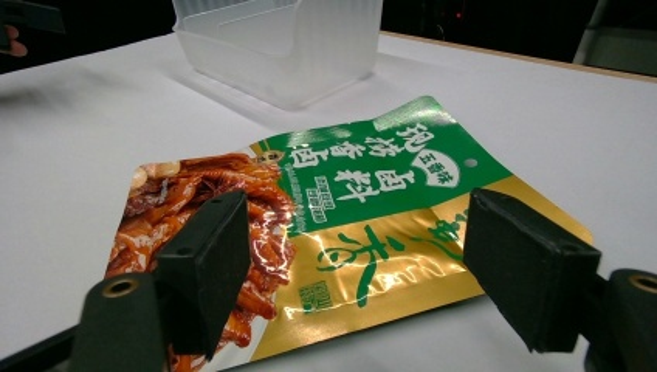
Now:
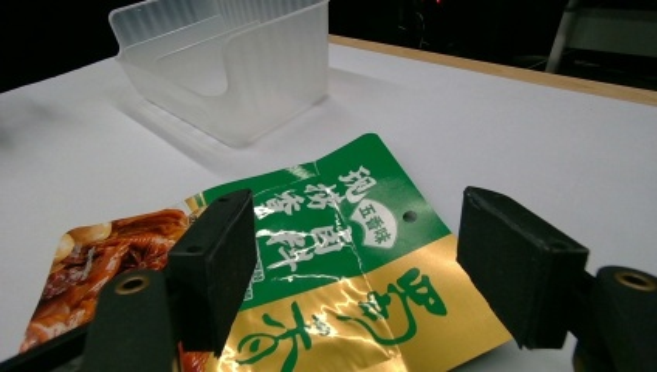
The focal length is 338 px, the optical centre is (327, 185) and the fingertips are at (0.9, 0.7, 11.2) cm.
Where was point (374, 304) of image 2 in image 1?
[443, 230]
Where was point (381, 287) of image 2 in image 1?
[449, 217]
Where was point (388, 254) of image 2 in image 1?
[452, 192]
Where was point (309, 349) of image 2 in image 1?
[386, 261]
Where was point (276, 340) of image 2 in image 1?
[354, 253]
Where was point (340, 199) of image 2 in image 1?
[399, 149]
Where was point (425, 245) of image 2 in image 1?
[487, 184]
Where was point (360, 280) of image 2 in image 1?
[427, 211]
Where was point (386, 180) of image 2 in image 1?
[444, 134]
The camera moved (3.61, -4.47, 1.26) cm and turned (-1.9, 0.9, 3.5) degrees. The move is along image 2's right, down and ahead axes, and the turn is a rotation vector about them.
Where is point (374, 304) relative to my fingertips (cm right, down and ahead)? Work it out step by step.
In image 1: (443, 230)
Lens distortion: small
Corrected for the turn = (443, 230) rotated by (1.9, -0.9, -3.5) degrees = (439, 212)
Disparity in y = 212 - 304 = -92 px
Pixels from centre = 212 - 185 = 27 px
Depth = (focal length · move down - pixels from centre · move ahead) / disparity = (338 · (-4.47) - 27 · 1.26) / (-92) = (-1510.86 - 34.02) / (-92) = -1544.88 / (-92) = 16.8 cm
Right of the camera = (x - centre x) · depth / focal length = (374 - 327) · 16.8 / 338 = 2.3 cm
Down from the camera = (y - centre y) · depth / focal length = (304 - 185) · 16.8 / 338 = 5.9 cm
Offset = (right, down, depth) - fingertips = (2.3, 5.9, 16.8) - (0.9, 0.7, 11.2) = (1.4, 5.2, 5.6) cm
Between the fingers? no
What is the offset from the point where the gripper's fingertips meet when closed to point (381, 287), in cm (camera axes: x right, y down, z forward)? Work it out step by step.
In image 1: (449, 217)
Lens distortion: small
Corrected for the turn = (449, 217) rotated by (1.9, -0.9, -3.5) degrees = (444, 198)
Disparity in y = 198 - 287 = -89 px
Pixels from centre = 198 - 185 = 13 px
Depth = (focal length · move down - pixels from centre · move ahead) / disparity = (338 · (-4.47) - 13 · 1.26) / (-89) = (-1510.86 - 16.38) / (-89) = -1527.24 / (-89) = 17.2 cm
Right of the camera = (x - centre x) · depth / focal length = (381 - 327) · 17.2 / 338 = 2.7 cm
Down from the camera = (y - centre y) · depth / focal length = (287 - 185) · 17.2 / 338 = 5.2 cm
Offset = (right, down, depth) - fingertips = (2.7, 5.2, 17.2) - (0.9, 0.7, 11.2) = (1.8, 4.5, 6.0) cm
Between the fingers? no
